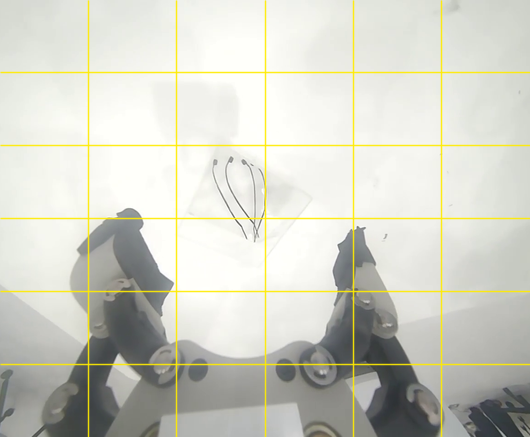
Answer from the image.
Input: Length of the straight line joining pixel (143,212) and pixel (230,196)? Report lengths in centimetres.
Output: 9.7 cm
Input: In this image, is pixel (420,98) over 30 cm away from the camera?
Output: no
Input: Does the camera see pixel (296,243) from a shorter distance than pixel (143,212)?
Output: no
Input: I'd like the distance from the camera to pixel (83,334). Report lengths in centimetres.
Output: 28.4 cm
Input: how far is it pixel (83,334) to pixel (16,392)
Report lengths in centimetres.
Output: 238.5 cm
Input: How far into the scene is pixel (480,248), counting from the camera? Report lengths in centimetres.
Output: 30.9 cm
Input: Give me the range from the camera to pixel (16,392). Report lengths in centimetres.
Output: 139.6 cm
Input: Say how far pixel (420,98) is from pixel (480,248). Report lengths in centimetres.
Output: 24.0 cm
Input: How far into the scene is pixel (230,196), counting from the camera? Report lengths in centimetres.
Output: 21.9 cm
